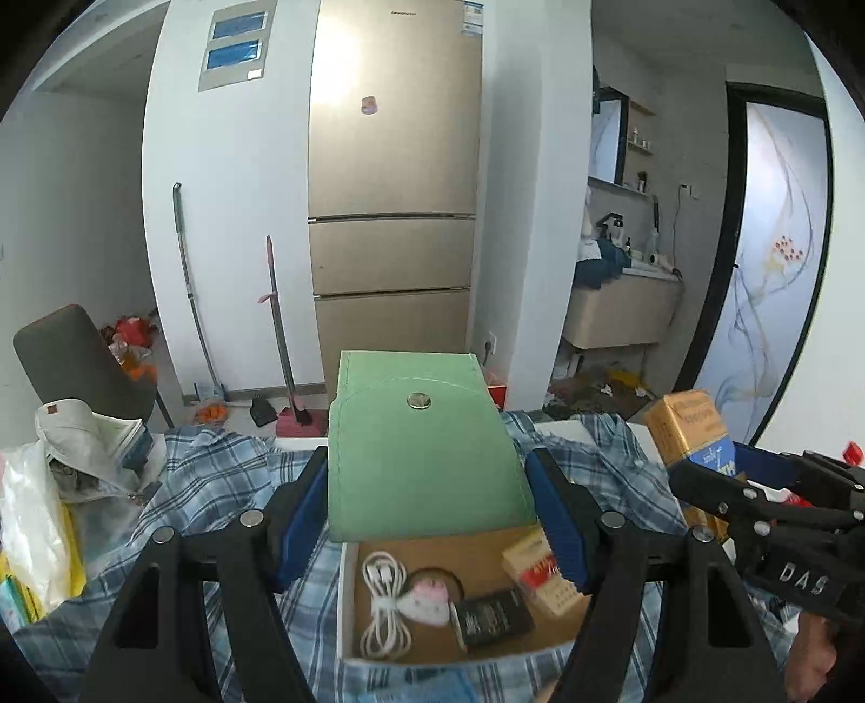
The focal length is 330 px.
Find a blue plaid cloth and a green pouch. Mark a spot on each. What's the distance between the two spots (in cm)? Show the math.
Blue plaid cloth: pixel (217, 474), depth ≈ 32.6 cm
Green pouch: pixel (412, 467), depth ≈ 11.1 cm
Difference across the image ≈ 27.2 cm
Depth difference = 32.6 − 11.1 = 21.5 cm
Total distance = √(difference across the image² + depth difference²) = √(27.2² + 21.5²) = 34.7 cm
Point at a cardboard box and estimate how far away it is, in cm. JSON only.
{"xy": [686, 425], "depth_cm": 13.2}
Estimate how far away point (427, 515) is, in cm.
9.9
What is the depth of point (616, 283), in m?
1.29
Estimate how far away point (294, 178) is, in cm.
118.4
